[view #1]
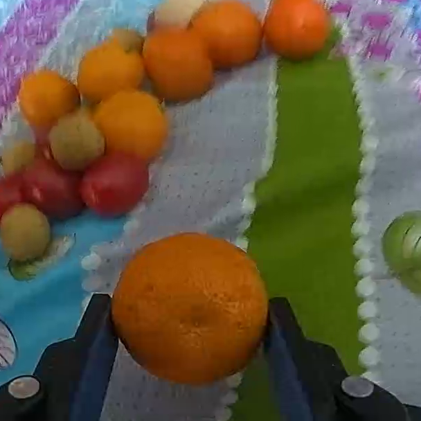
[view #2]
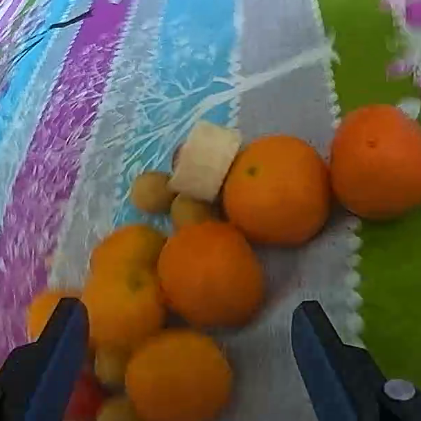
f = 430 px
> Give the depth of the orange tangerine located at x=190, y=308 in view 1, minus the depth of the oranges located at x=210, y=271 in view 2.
-2 inches
